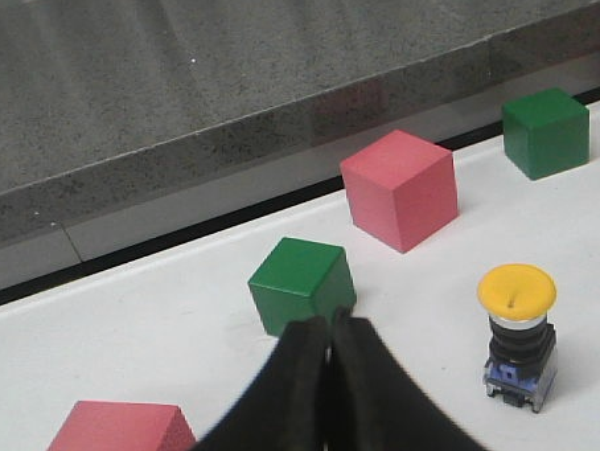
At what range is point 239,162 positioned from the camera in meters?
0.528

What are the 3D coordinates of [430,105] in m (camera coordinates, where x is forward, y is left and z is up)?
(0.538, -0.109, 0.101)

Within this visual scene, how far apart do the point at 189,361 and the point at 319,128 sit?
0.685ft

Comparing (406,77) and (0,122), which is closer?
(406,77)

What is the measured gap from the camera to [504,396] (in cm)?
35.6

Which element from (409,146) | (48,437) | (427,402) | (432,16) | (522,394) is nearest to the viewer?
(427,402)

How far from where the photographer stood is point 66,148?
53.5cm

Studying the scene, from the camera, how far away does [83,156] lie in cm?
51.5

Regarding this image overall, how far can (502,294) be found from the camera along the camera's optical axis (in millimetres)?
321

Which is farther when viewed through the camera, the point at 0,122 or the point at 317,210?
the point at 0,122

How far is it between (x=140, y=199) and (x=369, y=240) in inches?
7.37

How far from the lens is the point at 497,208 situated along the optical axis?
0.495 metres

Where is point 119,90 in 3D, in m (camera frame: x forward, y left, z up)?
(0.618, 0.170, 0.127)

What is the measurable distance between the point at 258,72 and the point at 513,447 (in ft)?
1.227

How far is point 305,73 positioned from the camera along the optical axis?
1.785 feet

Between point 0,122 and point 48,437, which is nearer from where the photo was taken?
point 48,437

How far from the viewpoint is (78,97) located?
0.627m

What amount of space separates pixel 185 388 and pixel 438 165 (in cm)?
23.0

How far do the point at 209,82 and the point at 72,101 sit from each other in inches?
5.60

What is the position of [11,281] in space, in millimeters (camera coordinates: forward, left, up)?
(553, 239, -46)

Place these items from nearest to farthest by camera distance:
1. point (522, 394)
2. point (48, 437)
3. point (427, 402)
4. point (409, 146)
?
point (427, 402) < point (522, 394) < point (48, 437) < point (409, 146)

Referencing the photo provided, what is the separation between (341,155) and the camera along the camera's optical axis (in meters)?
0.547

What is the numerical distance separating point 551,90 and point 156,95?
338mm
